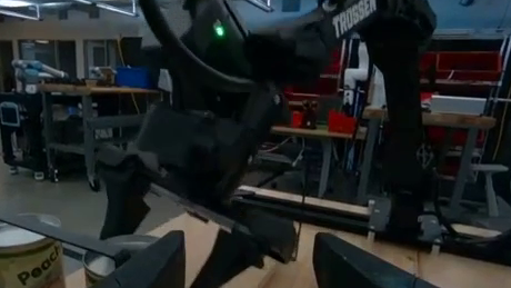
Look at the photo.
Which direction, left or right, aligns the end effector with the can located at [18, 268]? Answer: left
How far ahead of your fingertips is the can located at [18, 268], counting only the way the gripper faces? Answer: 13.0 cm
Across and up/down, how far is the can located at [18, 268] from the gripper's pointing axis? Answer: left 16.2 cm / down 8.9 cm
